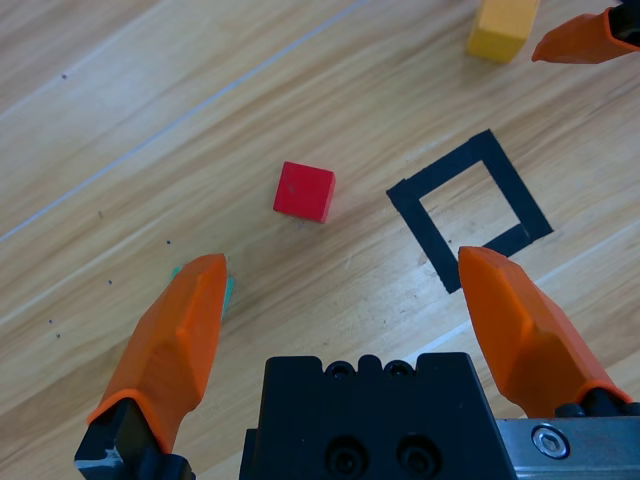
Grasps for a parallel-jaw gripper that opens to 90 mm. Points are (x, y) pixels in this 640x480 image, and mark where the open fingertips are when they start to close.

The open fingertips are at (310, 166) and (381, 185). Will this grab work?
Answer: No

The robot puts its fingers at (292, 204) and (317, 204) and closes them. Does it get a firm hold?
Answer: No

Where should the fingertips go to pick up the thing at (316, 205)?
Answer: [[272, 188], [343, 204]]

